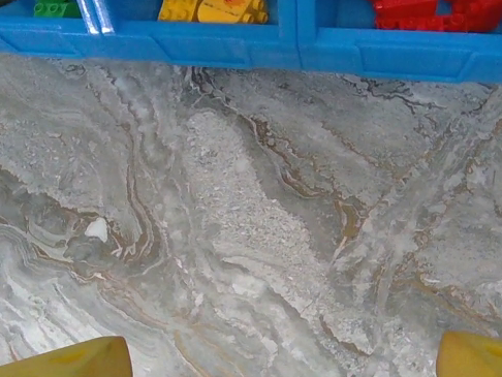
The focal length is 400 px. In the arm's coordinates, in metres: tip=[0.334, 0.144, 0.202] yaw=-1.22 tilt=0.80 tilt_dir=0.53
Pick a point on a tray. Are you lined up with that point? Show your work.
Tray: pixel (259, 52)
Going straight down, the gripper lands at: (335, 349)
Gap right in the image ≈ -0.038 m
Gap up in the image ≈ 0.200 m
Image right, in the arm's axes = (cos(yaw), sin(yaw)) = (cos(-1.22), sin(-1.22)) = (0.344, -0.939)
Image up, in the arm's axes = (-sin(yaw), cos(yaw)) = (0.939, 0.344)
Move = gap right · image right + gap up · image up = -0.038 · (0.344, -0.939) + 0.200 · (0.939, 0.344) = (0.175, 0.104) m
Goal = tip + move = (0.334, 0.144) + (0.175, 0.104) = (0.509, 0.248) m
Length of the move = √(0.175² + 0.104²) = 0.204 m
Lined up (within 0.02 m)? 0.204 ≥ 0.02, so no
